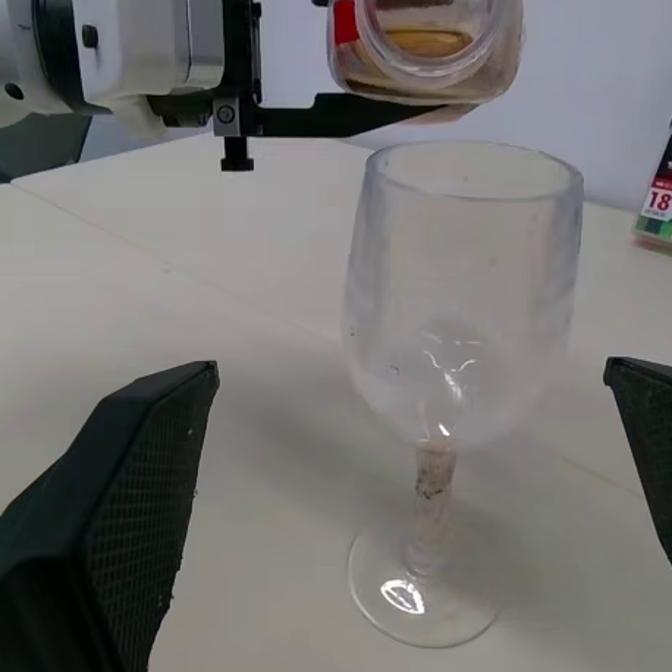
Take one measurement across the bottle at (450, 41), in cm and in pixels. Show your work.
Physical size ≈ 5.8 cm
Opposite edges: (330, 41), (521, 41)
Size in pixels = 521 - 330 = 191 px
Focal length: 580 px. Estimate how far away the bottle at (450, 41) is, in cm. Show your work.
Distance = focal length · physical size / size in pixels = 580 · 5.8 / 191 = 17.6 cm
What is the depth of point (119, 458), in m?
0.07
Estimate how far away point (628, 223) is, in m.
0.58
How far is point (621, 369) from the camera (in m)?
0.10
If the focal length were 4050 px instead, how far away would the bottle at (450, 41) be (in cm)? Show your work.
Distance = focal length · physical size / size in pixels = 4050 · 5.8 / 191 = 123.0 cm
